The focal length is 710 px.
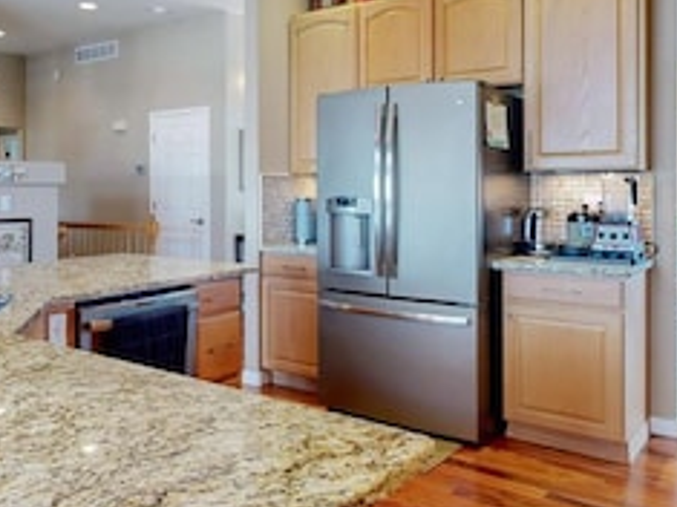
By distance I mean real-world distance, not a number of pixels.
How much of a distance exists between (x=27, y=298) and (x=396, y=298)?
194cm

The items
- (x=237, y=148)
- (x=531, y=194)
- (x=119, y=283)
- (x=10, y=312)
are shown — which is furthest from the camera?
(x=237, y=148)

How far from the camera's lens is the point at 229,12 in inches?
254

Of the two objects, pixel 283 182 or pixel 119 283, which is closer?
pixel 119 283

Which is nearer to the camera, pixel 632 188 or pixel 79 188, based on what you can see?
pixel 632 188

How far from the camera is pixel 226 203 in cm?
685

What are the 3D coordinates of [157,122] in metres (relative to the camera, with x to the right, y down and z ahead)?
(-1.90, -1.36, 7.01)

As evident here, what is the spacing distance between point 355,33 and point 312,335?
171 cm

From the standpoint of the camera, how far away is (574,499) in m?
2.95

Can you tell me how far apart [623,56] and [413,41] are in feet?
3.29

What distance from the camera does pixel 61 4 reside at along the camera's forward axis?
19.2ft

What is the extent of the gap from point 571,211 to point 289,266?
151 cm

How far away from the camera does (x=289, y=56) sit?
13.6ft

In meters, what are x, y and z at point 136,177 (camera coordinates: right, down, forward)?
(-2.18, -0.82, 7.27)

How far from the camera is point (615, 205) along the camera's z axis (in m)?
3.69

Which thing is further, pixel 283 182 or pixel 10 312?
pixel 283 182

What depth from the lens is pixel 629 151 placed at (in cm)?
336

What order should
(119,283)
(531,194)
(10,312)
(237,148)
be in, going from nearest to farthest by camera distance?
(10,312)
(119,283)
(531,194)
(237,148)

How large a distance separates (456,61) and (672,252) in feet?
4.39

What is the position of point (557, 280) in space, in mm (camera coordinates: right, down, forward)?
(926, 100, 3339)

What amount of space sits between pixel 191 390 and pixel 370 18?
123 inches

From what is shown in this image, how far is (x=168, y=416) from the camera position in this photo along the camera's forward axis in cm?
104

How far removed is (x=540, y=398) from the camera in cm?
343
